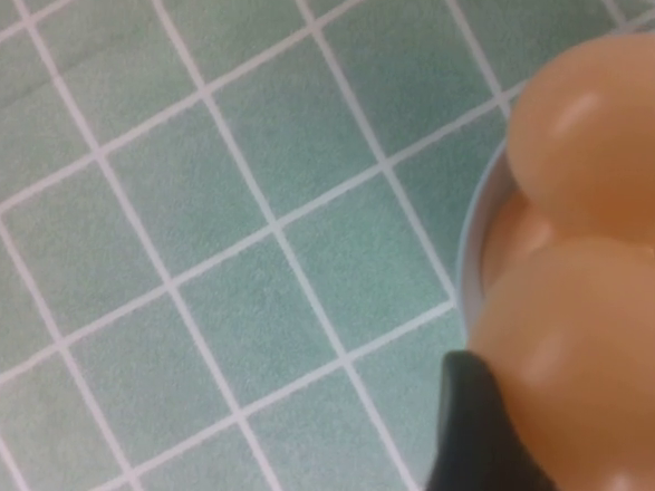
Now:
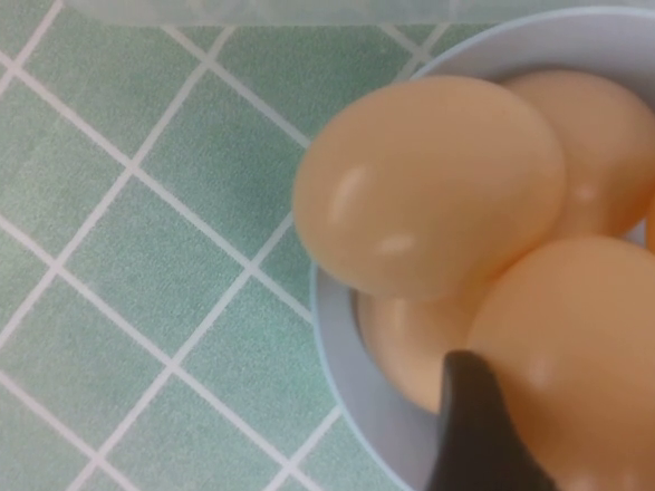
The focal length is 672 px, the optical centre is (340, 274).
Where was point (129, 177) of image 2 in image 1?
[307, 35]
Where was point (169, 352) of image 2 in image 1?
[276, 212]
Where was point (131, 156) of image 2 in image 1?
[316, 18]
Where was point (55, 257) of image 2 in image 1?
[206, 82]
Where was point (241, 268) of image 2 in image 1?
[375, 161]
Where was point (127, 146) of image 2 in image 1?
[317, 6]
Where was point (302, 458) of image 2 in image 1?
[360, 356]
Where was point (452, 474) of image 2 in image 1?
on the gripper
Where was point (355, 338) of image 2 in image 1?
[479, 257]
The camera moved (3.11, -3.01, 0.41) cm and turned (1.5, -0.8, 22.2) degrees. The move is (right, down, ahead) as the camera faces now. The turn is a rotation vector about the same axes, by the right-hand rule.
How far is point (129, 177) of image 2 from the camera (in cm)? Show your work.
In image 1: (307, 35)
Lens distortion: small
Corrected for the turn = (307, 35) rotated by (-1.5, 0.8, -22.2) degrees = (233, 83)
Disparity in x = 233 − 129 = 104 px
Pixels from centre = 233 − 340 = -107 px
Depth = (focal length × move right − pixels from centre × move ahead) / disparity = (672 × 3.11 − (-107) × 0.41) / 104 = (2089.92 − (-43.87)) / 104 = 2133.79 / 104 = 20.5 cm
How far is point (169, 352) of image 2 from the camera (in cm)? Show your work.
In image 1: (276, 212)
Lens distortion: small
Corrected for the turn = (276, 212) rotated by (-1.5, 0.8, -22.2) degrees = (270, 256)
Disparity in x = 270 − 169 = 101 px
Pixels from centre = 270 − 340 = -70 px
Depth = (focal length × move right − pixels from centre × move ahead) / disparity = (672 × 3.11 − (-70) × 0.41) / 101 = (2089.92 − (-28.7)) / 101 = 2118.62 / 101 = 21.0 cm
